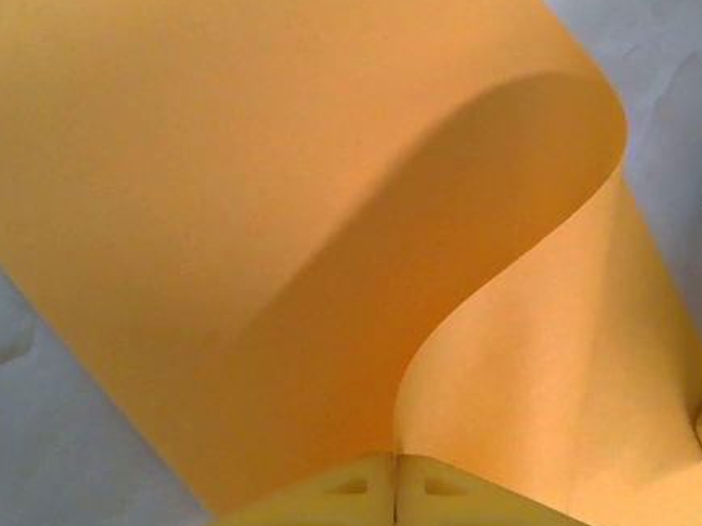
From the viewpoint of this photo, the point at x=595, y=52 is 4.7 inches away.
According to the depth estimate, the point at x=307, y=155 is 4.1 inches from the camera.
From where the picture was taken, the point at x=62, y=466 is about 3.9 inches away.
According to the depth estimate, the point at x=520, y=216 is 4.6 inches from the camera.
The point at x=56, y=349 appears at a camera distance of 3.8 inches.
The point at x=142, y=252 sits 3.9 inches from the camera.
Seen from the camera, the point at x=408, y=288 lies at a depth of 4.4 inches.
